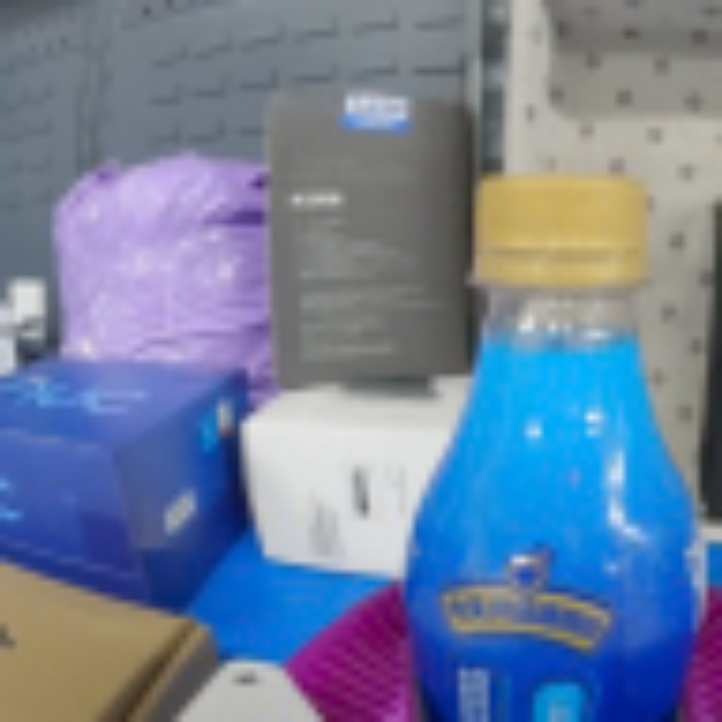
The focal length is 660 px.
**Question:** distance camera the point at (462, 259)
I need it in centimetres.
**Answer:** 44.9 centimetres

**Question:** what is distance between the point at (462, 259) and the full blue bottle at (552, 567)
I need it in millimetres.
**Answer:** 377 millimetres

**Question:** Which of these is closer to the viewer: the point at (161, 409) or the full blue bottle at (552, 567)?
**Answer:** the full blue bottle at (552, 567)

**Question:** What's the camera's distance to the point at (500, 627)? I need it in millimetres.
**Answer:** 92 millimetres

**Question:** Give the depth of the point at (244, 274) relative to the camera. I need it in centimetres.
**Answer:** 47.4 centimetres

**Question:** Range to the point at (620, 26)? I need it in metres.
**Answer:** 0.359 metres

